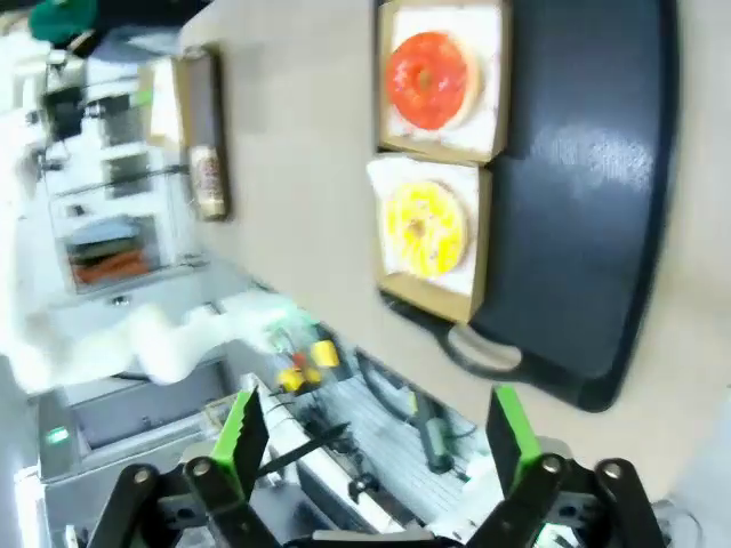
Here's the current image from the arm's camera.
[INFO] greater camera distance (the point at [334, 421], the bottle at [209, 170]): the point at [334, 421]
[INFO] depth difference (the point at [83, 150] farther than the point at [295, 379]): 2.110 meters
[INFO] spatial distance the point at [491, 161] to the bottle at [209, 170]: 0.662 meters
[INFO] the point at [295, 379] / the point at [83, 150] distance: 3.603 meters
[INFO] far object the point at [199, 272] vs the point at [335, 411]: the point at [199, 272]
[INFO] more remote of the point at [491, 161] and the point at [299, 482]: the point at [299, 482]
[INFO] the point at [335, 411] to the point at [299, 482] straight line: 0.414 meters
